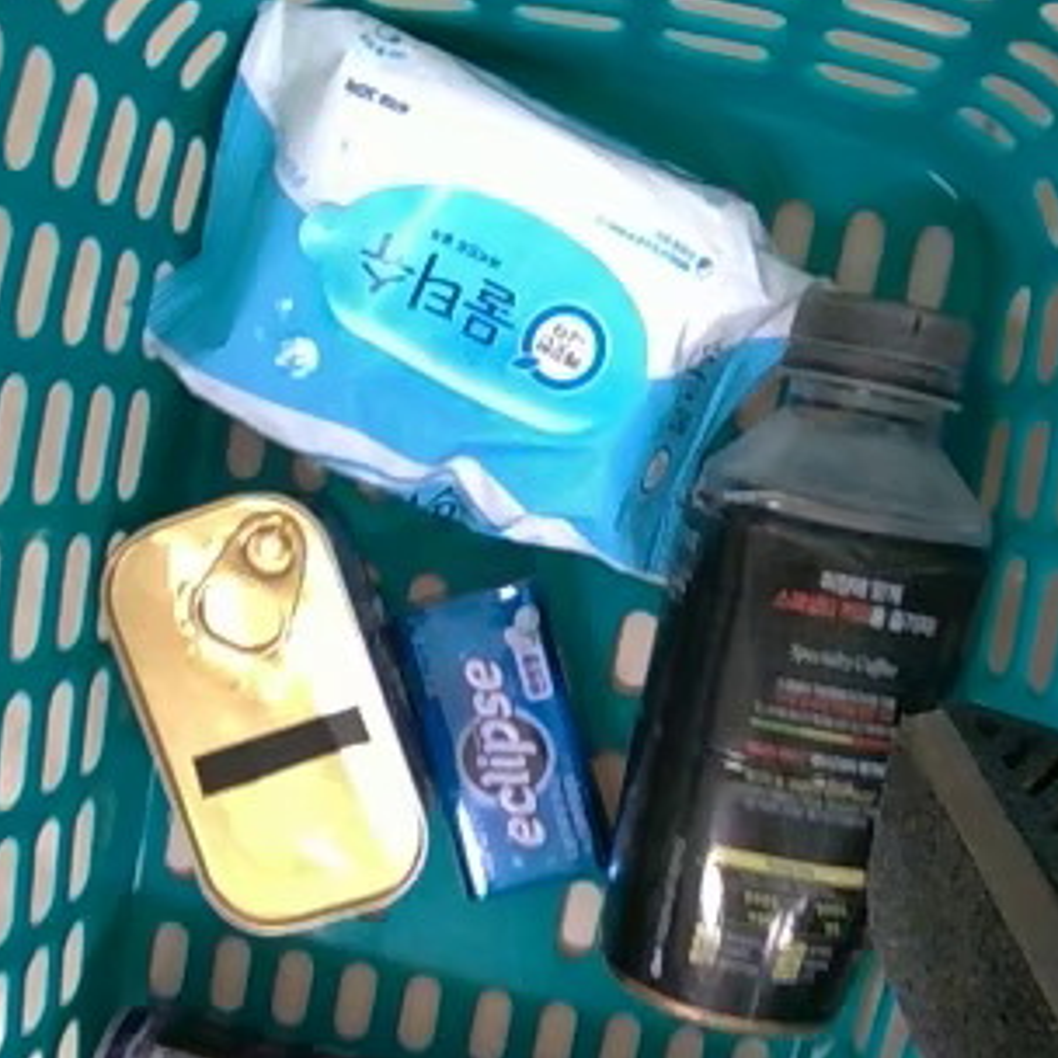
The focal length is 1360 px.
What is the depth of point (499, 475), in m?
0.316
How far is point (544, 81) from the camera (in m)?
0.328
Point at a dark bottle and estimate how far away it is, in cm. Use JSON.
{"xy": [791, 676], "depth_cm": 28.7}
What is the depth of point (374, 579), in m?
0.355
